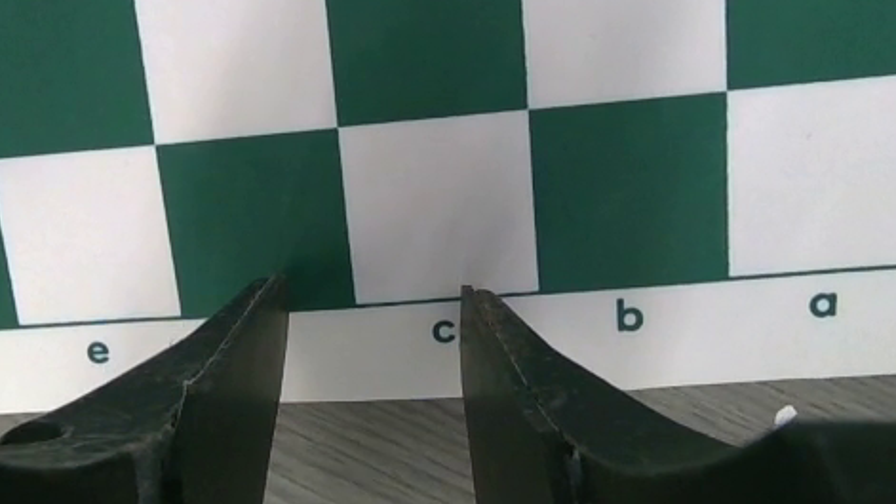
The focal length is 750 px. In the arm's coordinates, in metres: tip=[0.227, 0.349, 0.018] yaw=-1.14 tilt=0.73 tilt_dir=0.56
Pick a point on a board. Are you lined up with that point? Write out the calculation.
Board: pixel (611, 46)
Where the gripper would land if lowered vertically: (371, 303)
Gap right in the image ≈ 0.046 m
Gap up in the image ≈ 0.052 m
Image right, in the arm's axes = (cos(yaw), sin(yaw)) = (cos(-1.14), sin(-1.14)) = (0.418, -0.909)
Image up, in the arm's axes = (-sin(yaw), cos(yaw)) = (0.909, 0.418)
Move = gap right * image right + gap up * image up = 0.046 * (0.418, -0.909) + 0.052 * (0.909, 0.418) = (0.066, -0.020) m
Goal = tip + move = (0.227, 0.349) + (0.066, -0.020) = (0.293, 0.329) m
Distance to move = sqrt(0.066^2 + (-0.020)^2) = 0.069 m
Lined up (within 0.02 m)? 0.069 >= 0.02, so no
